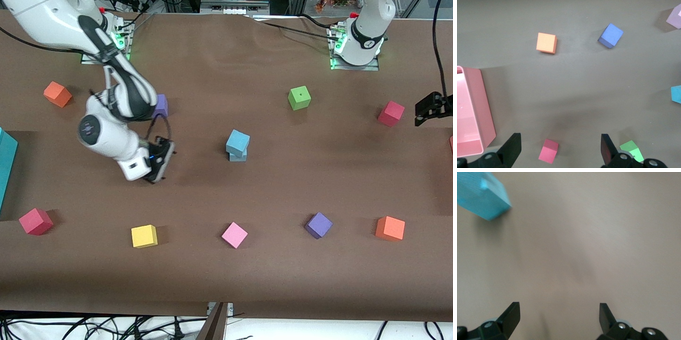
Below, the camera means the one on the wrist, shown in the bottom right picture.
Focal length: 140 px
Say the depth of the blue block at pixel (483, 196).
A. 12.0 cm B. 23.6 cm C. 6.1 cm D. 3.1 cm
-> B
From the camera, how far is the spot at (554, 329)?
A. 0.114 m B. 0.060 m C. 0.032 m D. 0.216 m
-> D
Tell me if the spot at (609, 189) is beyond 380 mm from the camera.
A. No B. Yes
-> A
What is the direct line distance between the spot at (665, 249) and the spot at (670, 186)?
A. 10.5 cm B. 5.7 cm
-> A
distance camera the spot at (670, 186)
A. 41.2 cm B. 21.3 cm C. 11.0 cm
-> B
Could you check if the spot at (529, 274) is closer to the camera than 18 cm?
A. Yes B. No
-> B
